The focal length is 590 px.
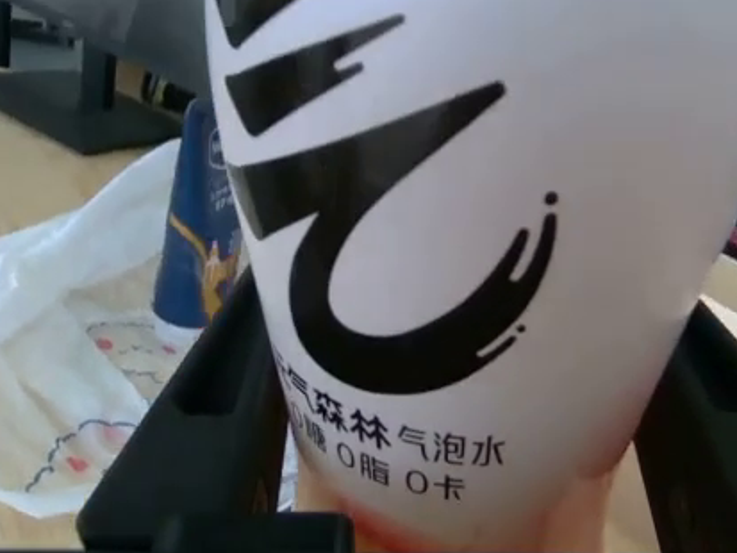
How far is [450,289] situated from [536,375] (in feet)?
0.052

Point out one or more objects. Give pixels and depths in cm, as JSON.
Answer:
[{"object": "bottle", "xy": [502, 209], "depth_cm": 5.7}]

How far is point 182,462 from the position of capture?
74 mm

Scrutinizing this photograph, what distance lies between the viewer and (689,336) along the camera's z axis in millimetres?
93

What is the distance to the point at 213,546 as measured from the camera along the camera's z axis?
0.205 feet

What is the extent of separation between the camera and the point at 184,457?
7.5cm

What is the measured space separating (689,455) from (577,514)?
0.019 m

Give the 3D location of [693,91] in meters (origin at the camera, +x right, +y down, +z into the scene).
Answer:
(0.030, -0.017, 0.051)

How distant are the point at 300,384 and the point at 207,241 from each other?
345 mm

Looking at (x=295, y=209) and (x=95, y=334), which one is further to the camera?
(x=95, y=334)

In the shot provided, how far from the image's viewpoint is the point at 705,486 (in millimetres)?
73

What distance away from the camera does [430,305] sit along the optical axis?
63 mm

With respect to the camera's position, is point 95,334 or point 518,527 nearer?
point 518,527

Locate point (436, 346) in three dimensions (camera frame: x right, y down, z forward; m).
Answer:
(0.008, 0.008, 0.066)

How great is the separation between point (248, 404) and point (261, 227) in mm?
28

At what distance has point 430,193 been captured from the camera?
57mm

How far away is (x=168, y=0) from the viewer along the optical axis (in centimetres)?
68.2

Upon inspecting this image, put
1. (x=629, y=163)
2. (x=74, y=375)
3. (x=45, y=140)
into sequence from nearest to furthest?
(x=629, y=163) → (x=74, y=375) → (x=45, y=140)
